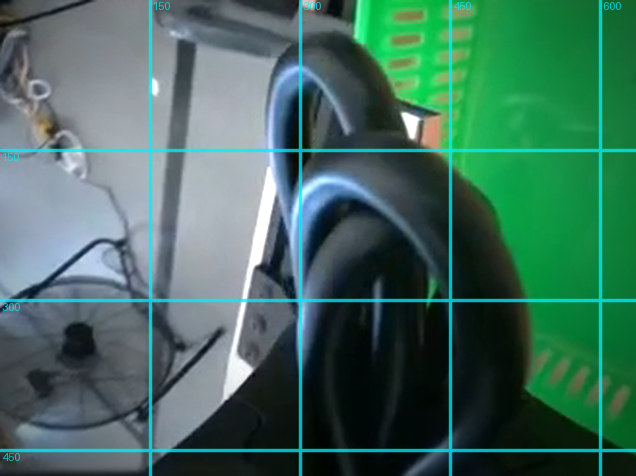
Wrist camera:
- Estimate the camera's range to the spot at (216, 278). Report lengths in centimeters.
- 182.2 cm
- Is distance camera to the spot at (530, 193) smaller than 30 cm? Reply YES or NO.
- YES
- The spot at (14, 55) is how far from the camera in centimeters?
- 216.7 cm
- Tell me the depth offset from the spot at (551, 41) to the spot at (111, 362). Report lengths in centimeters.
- 174.8 cm
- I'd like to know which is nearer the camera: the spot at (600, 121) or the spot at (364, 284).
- the spot at (364, 284)
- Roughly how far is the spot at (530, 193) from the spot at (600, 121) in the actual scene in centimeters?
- 3.5 cm
